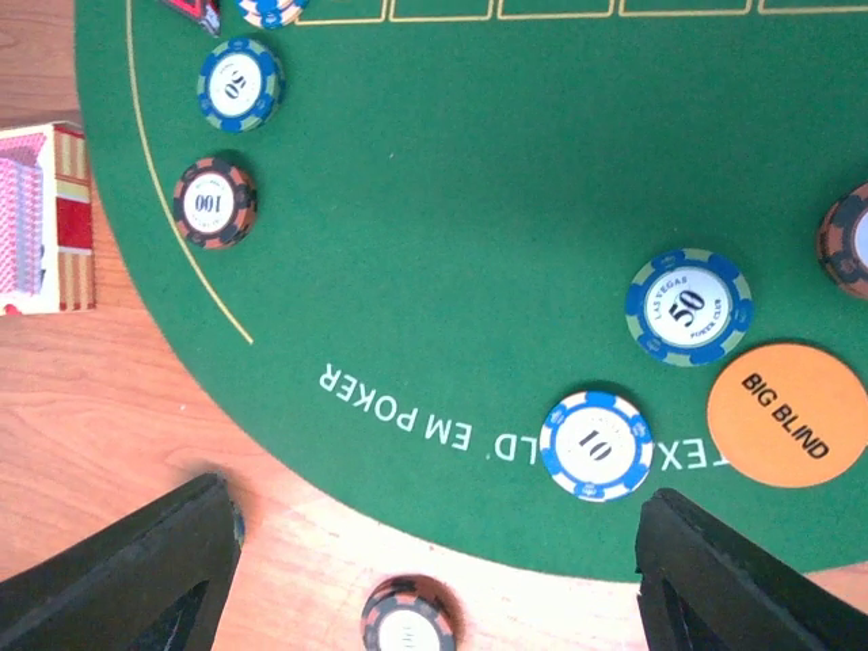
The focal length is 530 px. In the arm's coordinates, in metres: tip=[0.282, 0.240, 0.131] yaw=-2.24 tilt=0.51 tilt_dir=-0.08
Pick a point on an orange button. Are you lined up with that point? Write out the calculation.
Orange button: pixel (788, 406)
Going straight down, the gripper lands at: (532, 402)
Error right in the image ~ 0.087 m
Error up in the image ~ 0.004 m
Image right, in the arm's axes = (cos(yaw), sin(yaw)) = (cos(-2.24), sin(-2.24)) = (-0.620, -0.784)
Image up, in the arm's axes = (-sin(yaw), cos(yaw)) = (0.784, -0.620)
Move = error right * image right + error up * image up = 0.087 * (-0.620, -0.784) + 0.004 * (0.784, -0.620) = (-0.051, -0.071) m
Target = tip + move = (0.282, 0.240) + (-0.051, -0.071) = (0.231, 0.169) m
Length of the move = sqrt((-0.051)**2 + (-0.071)**2) = 0.087 m
Lined up (within 0.02 m)? 0.087 >= 0.02, so no
